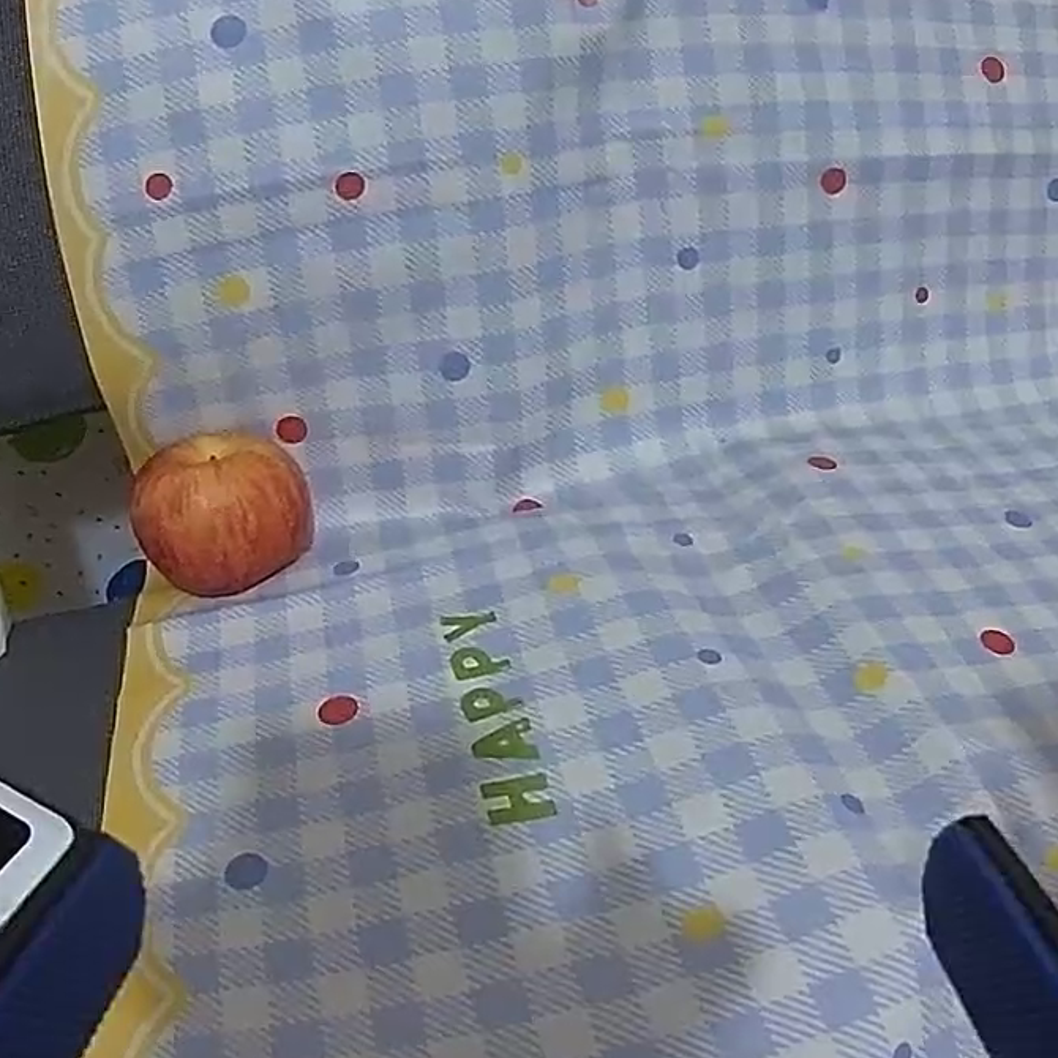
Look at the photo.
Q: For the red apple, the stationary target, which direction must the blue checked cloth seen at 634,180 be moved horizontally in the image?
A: left
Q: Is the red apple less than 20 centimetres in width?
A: Yes.
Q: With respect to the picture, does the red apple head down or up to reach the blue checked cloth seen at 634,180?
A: up
